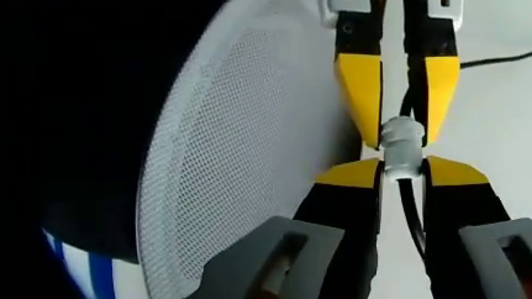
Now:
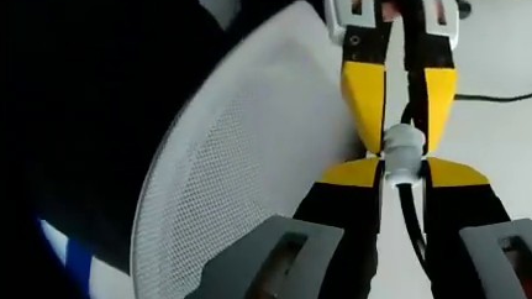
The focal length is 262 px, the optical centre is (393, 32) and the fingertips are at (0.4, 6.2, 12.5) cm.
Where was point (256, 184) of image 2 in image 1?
[255, 156]
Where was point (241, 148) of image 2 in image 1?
[237, 117]
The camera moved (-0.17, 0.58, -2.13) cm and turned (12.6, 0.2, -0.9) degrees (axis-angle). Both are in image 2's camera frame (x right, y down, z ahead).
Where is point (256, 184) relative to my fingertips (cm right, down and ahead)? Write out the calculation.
Match in image 1: (255, 156)
Lens distortion: too large to triangulate
Estimated depth ~ 20.4 cm
Right of the camera ~ -13.8 cm
Down from the camera ~ 15.3 cm
Offset = (right, down, depth) - fingertips = (-13.8, 15.3, 20.4) - (0.4, 6.2, 12.5) = (-14.2, 9.1, 7.9) cm
Is that point where the fingertips would close? no
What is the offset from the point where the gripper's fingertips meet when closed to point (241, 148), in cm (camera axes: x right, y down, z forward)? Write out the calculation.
Match in image 1: (237, 117)
Lens distortion: too large to triangulate
Estimated depth ~ 21.1 cm
Right of the camera ~ -15.2 cm
Down from the camera ~ 11.7 cm
Offset = (right, down, depth) - fingertips = (-15.2, 11.7, 21.1) - (0.4, 6.2, 12.5) = (-15.6, 5.5, 8.6) cm
Is that point where the fingertips would close? no
